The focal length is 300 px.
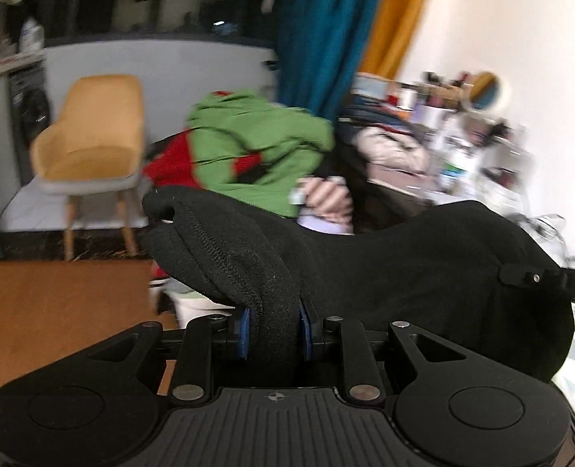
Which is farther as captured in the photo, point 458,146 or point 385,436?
point 458,146

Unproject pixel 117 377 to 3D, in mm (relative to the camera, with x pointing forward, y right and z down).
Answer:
(59, -41, 35)

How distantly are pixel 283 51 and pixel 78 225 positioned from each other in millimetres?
1360

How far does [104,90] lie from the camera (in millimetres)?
1175

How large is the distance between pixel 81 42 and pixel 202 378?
2.753 m

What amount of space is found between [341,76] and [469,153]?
0.538 metres

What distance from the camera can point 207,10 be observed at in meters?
1.886

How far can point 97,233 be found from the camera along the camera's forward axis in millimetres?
1374

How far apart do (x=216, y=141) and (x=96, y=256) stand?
39.51 inches

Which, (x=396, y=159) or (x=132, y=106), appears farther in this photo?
(x=132, y=106)

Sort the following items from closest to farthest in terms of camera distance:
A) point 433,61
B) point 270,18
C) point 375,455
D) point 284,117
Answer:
point 375,455
point 284,117
point 433,61
point 270,18

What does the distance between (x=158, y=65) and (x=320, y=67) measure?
66.97 inches

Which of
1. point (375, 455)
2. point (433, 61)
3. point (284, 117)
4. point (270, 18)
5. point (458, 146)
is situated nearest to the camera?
point (375, 455)

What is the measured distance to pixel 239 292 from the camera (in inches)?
4.67

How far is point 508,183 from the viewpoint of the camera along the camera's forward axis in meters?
0.787

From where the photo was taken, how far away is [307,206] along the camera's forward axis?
27.11 inches

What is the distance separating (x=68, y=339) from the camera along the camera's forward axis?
0.871m

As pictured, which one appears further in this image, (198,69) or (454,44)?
(198,69)

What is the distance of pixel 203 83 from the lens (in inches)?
86.84

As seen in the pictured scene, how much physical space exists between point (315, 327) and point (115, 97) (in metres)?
1.561

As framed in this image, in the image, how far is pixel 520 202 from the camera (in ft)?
2.651

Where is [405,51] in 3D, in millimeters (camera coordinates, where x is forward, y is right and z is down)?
(1032, 503, -763)

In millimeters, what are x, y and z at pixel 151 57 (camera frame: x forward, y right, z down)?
(1924, -1068, -1404)
